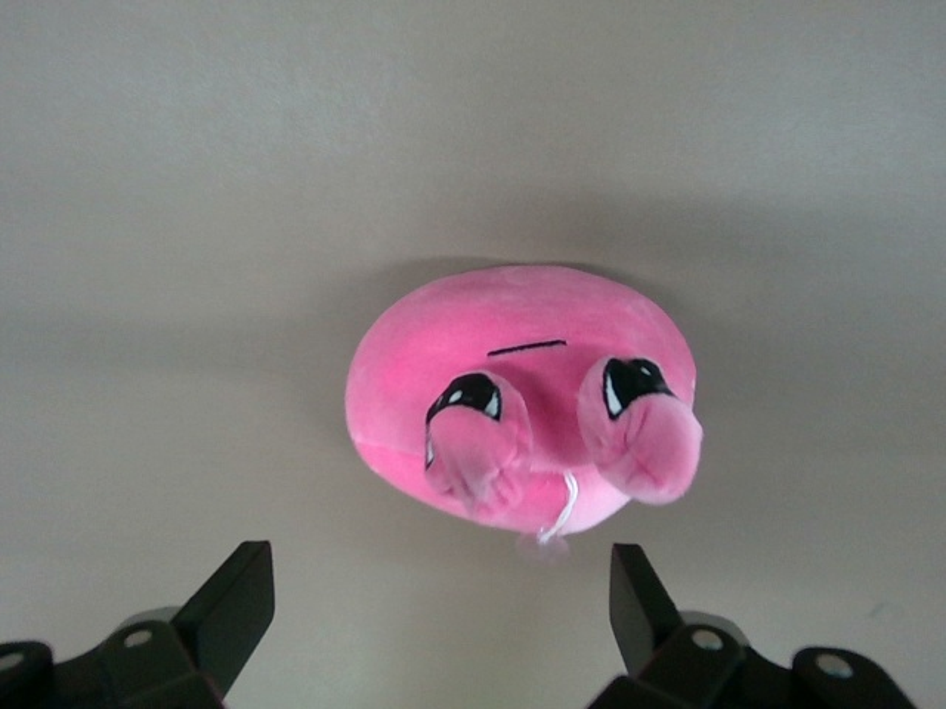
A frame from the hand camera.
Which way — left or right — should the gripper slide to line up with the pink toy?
right

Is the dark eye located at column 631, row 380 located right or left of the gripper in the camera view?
right

